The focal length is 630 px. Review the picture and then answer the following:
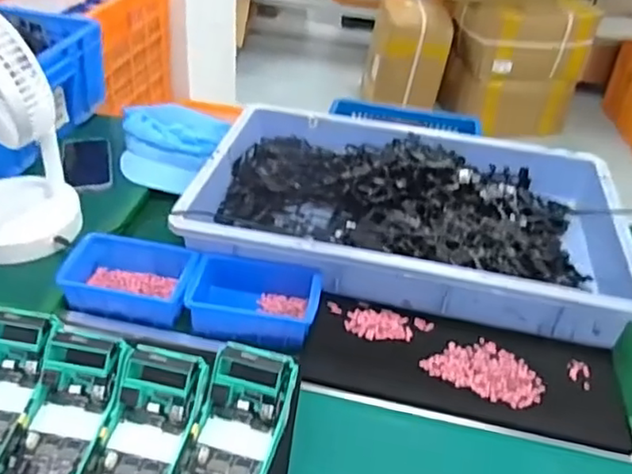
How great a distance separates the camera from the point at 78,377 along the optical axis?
0.593m

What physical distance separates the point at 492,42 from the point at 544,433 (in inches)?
84.57

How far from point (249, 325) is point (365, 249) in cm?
17.3

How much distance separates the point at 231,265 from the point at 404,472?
36.9 cm

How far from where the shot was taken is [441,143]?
3.284 feet

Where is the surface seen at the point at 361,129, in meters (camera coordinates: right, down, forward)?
(0.073, -0.173, 1.018)

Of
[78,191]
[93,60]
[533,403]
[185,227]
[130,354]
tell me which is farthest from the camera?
[93,60]

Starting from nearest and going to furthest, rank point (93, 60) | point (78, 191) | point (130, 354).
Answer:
point (130, 354)
point (78, 191)
point (93, 60)

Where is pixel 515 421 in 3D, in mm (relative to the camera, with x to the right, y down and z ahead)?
(208, 193, 669)

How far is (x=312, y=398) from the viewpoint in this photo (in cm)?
90.7

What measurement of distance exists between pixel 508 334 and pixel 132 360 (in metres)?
0.438

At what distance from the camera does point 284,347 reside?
0.715 metres

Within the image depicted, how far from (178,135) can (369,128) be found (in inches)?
12.16

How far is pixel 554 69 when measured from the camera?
2619mm

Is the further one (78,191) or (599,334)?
(78,191)

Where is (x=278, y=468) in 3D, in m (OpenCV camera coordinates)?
(-0.035, 0.215, 0.580)

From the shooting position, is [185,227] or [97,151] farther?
[97,151]

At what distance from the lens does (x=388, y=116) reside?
2078 mm

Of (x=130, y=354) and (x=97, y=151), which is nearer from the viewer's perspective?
(x=130, y=354)

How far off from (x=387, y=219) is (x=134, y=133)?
41.7cm

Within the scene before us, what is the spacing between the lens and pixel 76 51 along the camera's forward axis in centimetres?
98.1

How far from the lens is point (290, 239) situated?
0.774m

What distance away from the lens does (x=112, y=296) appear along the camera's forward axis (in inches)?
28.26
